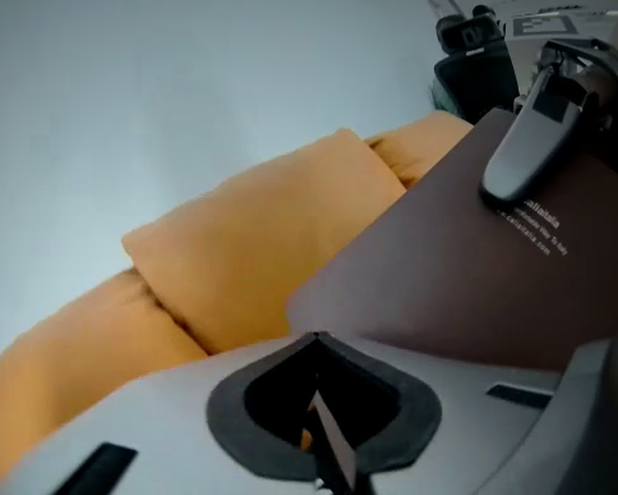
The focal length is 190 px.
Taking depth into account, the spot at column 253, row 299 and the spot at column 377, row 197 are 22.7 cm apart.
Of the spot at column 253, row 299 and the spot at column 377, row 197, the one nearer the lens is the spot at column 253, row 299.
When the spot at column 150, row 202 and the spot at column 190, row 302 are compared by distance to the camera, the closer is the spot at column 190, row 302.
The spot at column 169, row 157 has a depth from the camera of 34.5 cm.
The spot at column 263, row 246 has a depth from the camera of 21.6 cm.
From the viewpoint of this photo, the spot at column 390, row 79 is 68.5 cm away.
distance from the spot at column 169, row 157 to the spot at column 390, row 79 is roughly 97.2 cm
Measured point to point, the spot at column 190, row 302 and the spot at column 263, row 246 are 10.2 cm apart.
